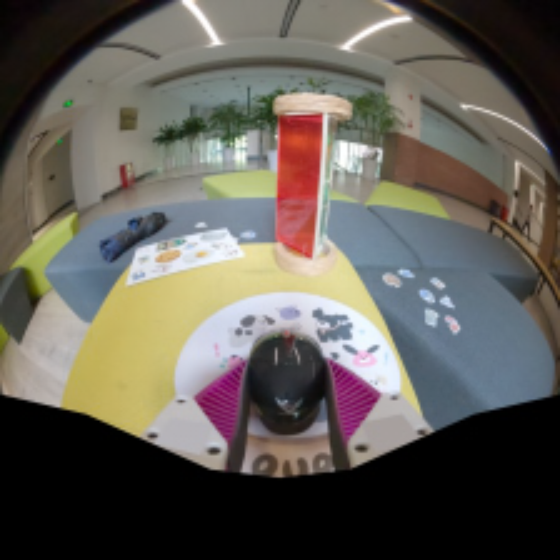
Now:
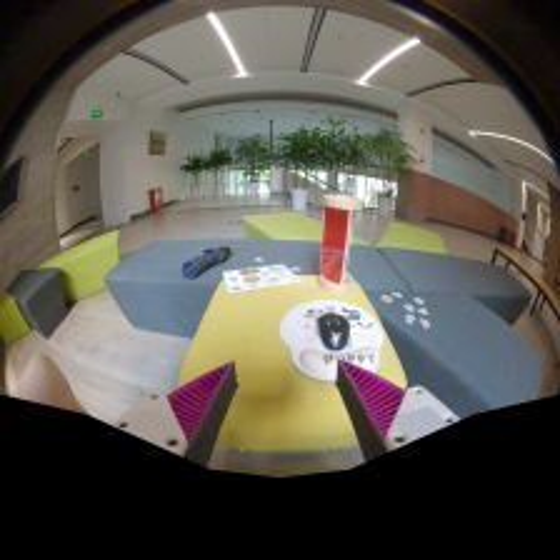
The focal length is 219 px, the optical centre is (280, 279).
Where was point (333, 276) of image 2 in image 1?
[300, 244]
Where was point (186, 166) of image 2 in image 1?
[158, 137]
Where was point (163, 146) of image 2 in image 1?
[134, 120]
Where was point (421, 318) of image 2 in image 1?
[446, 315]
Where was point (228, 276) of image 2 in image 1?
[140, 255]
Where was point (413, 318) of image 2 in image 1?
[436, 316]
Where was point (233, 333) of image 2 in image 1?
[108, 367]
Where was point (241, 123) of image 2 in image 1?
[216, 91]
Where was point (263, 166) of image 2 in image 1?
[239, 131]
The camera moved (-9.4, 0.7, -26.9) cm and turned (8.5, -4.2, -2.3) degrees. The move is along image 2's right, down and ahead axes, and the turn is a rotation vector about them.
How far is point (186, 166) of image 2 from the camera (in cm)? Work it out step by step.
In image 1: (158, 137)
Lens distortion: too large to triangulate
Depth ≈ 542.1 cm
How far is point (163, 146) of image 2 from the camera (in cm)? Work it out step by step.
In image 1: (134, 120)
Lens distortion: too large to triangulate
Depth ≈ 447.0 cm
